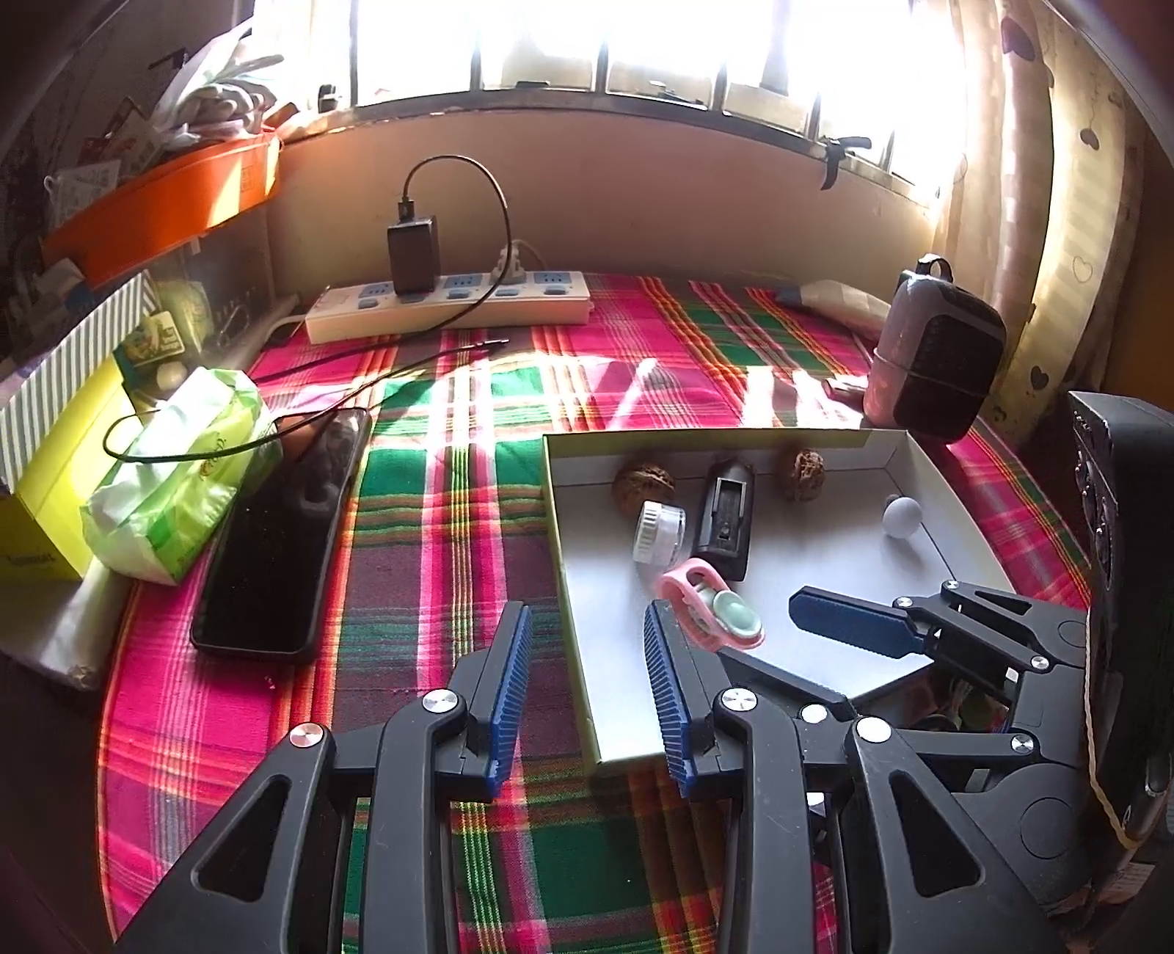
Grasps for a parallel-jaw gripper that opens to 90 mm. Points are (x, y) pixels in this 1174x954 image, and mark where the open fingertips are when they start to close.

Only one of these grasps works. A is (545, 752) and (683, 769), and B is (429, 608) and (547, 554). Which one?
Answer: A

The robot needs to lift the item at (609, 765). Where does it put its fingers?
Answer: [[538, 688], [610, 663]]

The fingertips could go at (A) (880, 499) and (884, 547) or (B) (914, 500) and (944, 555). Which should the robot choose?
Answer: A

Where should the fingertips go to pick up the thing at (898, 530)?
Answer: [[875, 506], [915, 551]]

